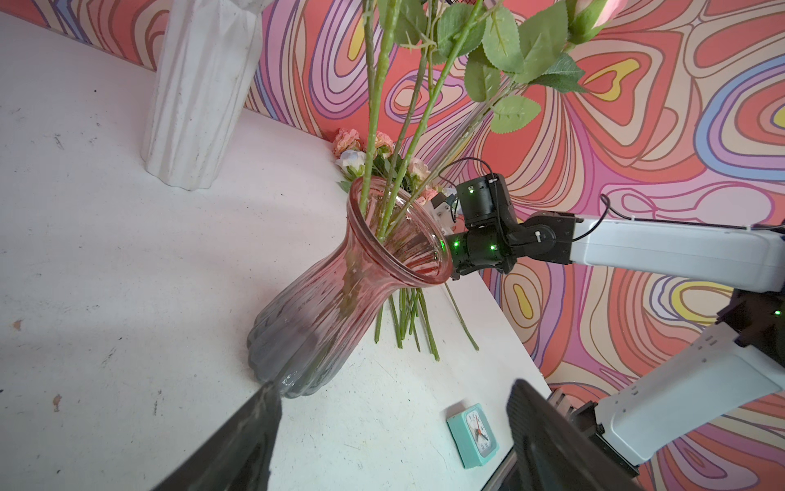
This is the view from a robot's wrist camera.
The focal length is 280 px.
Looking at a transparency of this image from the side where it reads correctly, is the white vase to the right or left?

left

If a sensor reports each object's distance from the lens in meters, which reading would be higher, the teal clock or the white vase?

the teal clock

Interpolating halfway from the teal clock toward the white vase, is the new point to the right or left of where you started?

left

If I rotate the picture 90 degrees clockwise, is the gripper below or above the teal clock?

above

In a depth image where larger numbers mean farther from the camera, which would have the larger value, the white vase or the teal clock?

the teal clock

